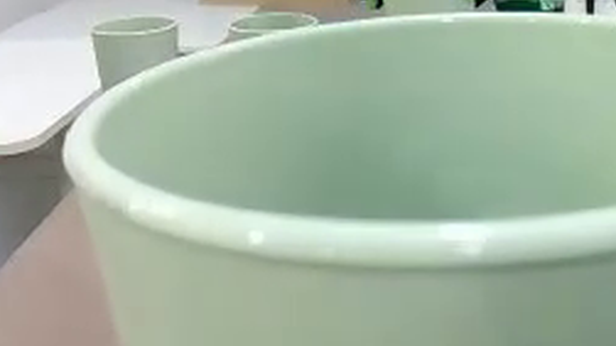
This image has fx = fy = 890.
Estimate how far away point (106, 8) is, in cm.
241.9
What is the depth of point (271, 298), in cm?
6.2
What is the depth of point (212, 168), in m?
0.11
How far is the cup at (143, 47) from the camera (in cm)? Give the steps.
Actual size ≈ 8.1 cm
Opposite edges: (97, 56), (177, 41)
Apparent size = sqrt((177 - 97)^2 + (56 - 41)^2) = 81 px
Depth = focal length * actual size / apparent size = 890 * 8.1 / 81 = 89.0 cm
